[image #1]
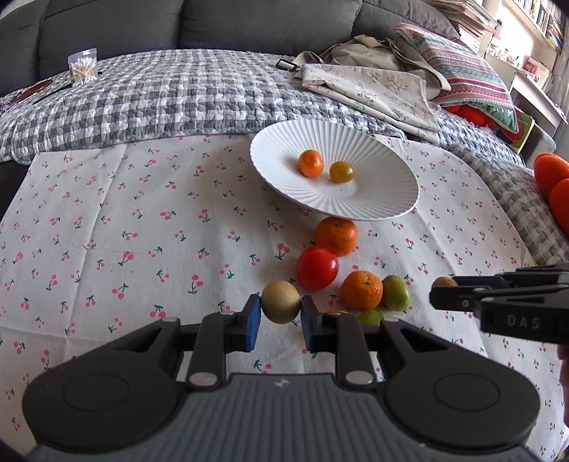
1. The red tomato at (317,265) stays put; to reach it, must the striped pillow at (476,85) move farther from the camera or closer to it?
Closer.
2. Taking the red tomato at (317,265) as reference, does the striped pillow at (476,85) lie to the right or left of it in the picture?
Right.
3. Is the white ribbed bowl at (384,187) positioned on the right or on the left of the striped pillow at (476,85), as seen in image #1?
Left.
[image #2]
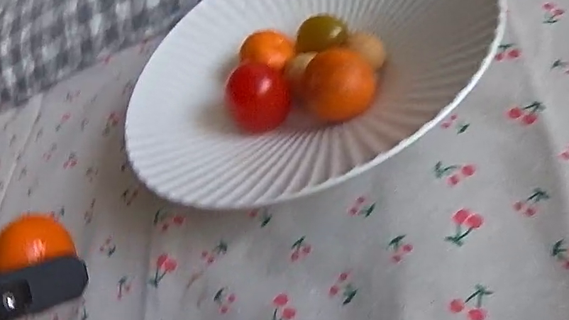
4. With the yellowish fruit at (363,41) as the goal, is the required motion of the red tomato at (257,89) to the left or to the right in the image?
Right.
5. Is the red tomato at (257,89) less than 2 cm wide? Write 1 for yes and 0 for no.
0
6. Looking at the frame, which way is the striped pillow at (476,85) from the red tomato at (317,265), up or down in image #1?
Up.
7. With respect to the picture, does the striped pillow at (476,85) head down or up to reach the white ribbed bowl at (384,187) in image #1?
Down.
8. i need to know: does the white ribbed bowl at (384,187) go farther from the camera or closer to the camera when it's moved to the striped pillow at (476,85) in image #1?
Farther.
